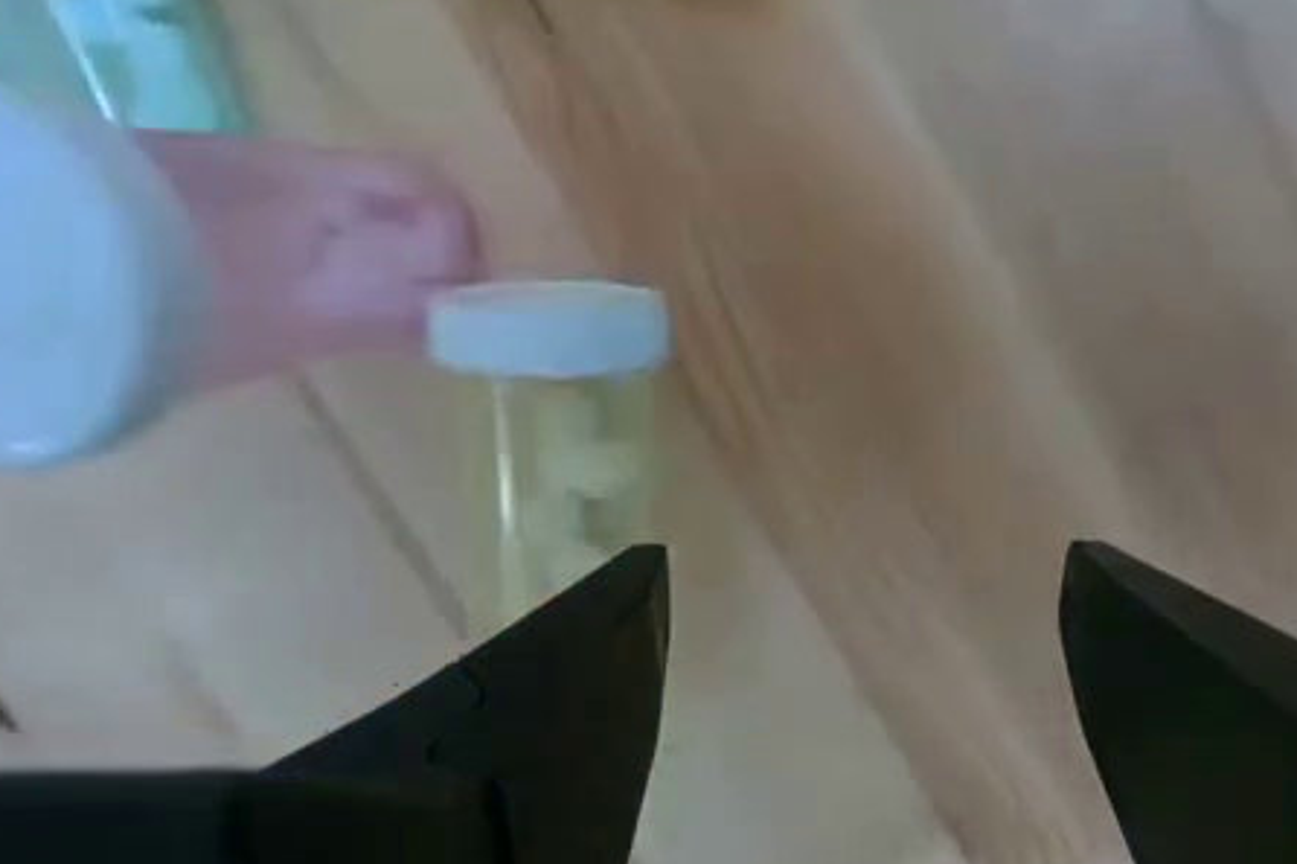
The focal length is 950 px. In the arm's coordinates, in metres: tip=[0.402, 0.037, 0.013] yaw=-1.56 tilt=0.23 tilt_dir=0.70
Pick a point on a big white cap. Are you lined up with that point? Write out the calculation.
Big white cap: pixel (103, 263)
Where the gripper would land: (878, 535)
Gap right in the image ≈ -0.052 m
Gap up in the image ≈ 0.038 m
Image right, in the arm's axes = (cos(yaw), sin(yaw)) = (cos(-1.56), sin(-1.56)) = (0.011, -1.000)
Image up, in the arm's axes = (-sin(yaw), cos(yaw)) = (1.000, 0.011)
Move = gap right × image right + gap up × image up = -0.052 × (0.011, -1.000) + 0.038 × (1.000, 0.011) = (0.037, 0.052) m
New position = tip + move = (0.402, 0.037) + (0.037, 0.052) = (0.439, 0.089) m
Distance to move = √(0.037² + 0.052²) = 0.064 m
Lined up (within 0.02 m)? 0.064 ≥ 0.02, so no
